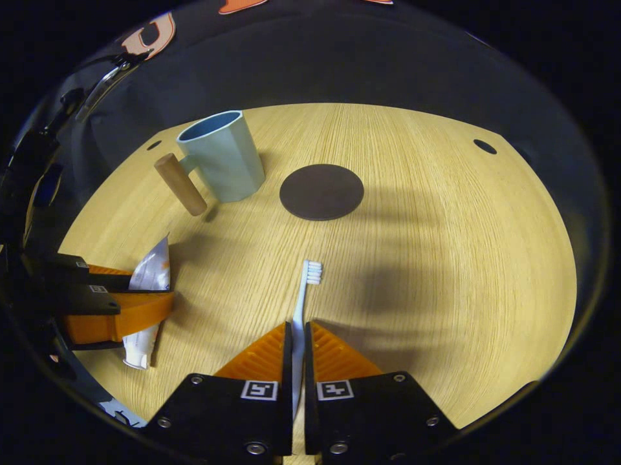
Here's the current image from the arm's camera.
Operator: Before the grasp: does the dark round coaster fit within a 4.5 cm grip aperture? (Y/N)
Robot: N
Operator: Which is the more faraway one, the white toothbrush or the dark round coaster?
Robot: the dark round coaster
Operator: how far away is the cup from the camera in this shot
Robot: 17.1 cm
